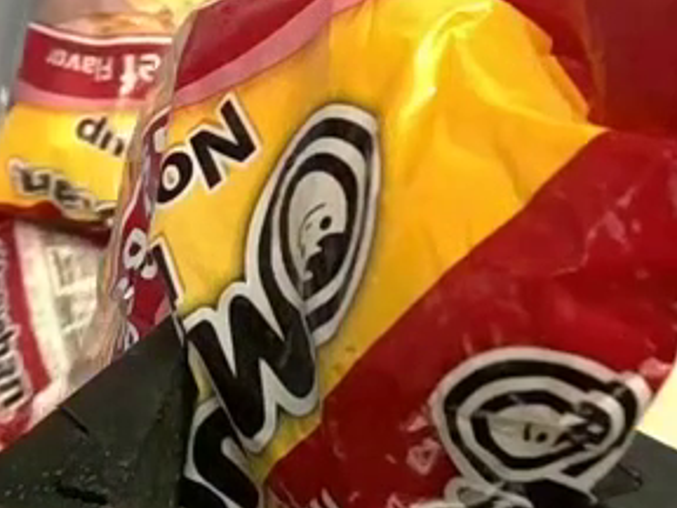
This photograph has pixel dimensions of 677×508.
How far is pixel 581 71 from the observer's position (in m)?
0.070

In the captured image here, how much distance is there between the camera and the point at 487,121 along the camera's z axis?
67 millimetres

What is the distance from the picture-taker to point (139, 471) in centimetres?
6.6

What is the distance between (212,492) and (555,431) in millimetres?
43

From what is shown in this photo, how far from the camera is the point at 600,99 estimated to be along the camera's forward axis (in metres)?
0.068

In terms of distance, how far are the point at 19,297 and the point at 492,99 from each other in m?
0.168

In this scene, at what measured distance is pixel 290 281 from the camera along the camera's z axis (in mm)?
80

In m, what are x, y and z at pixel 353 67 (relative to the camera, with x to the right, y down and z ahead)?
(0.001, -0.018, 0.076)

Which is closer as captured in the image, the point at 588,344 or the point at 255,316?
the point at 588,344

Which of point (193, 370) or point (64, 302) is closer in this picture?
point (193, 370)

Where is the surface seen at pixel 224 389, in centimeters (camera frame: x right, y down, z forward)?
(-1.3, 1.5, 8.7)

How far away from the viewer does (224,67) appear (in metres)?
0.093

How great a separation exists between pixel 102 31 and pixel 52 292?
71 millimetres

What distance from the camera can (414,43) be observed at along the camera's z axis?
0.071 metres

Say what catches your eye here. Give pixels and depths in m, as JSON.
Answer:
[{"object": "red packets", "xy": [50, 179], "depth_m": 0.201}]

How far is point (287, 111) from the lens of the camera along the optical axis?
8.4 cm

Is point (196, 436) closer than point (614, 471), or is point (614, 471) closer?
point (614, 471)

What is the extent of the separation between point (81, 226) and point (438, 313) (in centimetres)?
16.2
